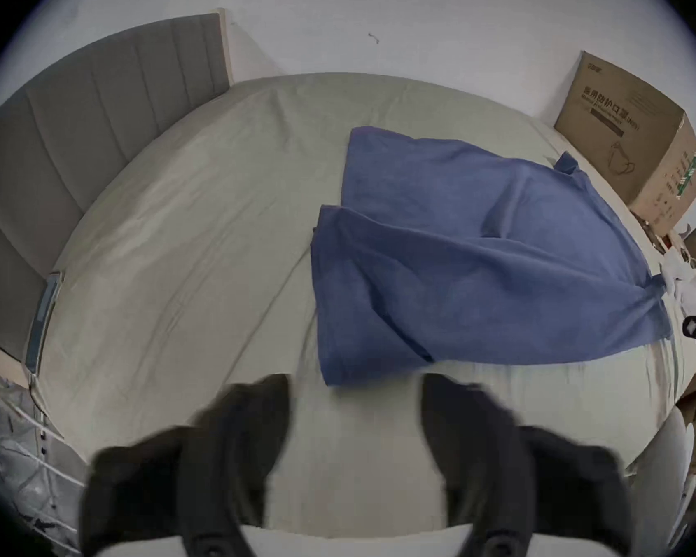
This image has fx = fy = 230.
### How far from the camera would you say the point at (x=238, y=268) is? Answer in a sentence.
From where the picture was taken, the point at (x=238, y=268) is about 18.4 cm away.

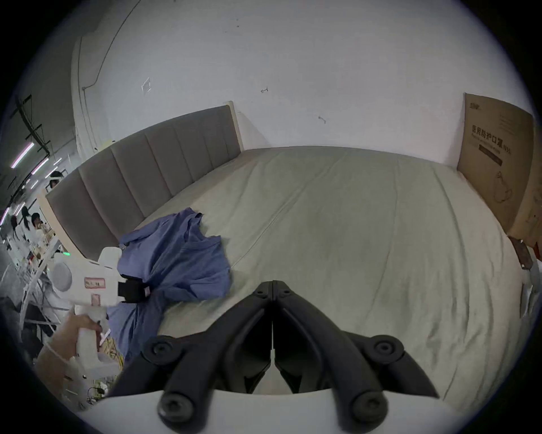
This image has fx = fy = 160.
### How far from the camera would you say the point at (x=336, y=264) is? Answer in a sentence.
From where the picture was taken, the point at (x=336, y=264) is about 26.6 cm away.

